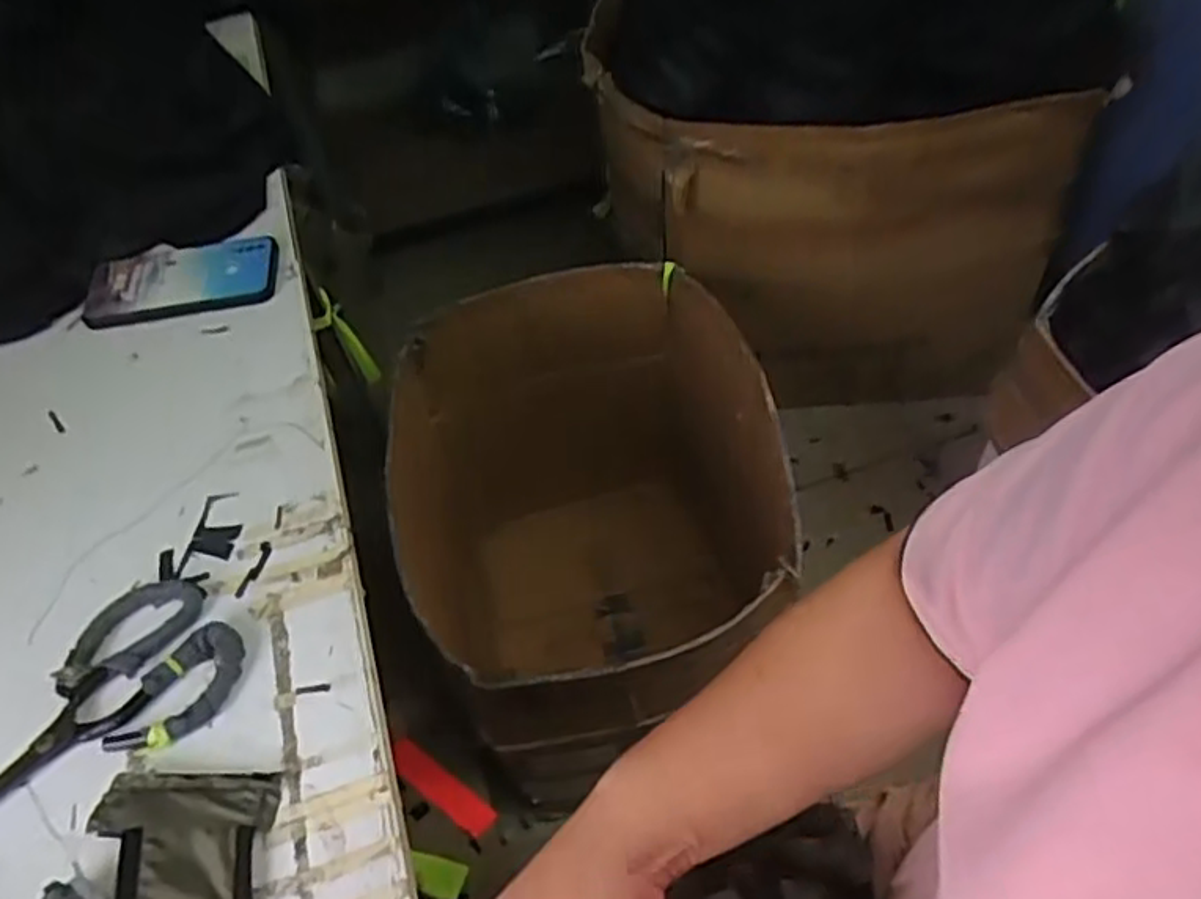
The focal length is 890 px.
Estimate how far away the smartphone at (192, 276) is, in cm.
78.5
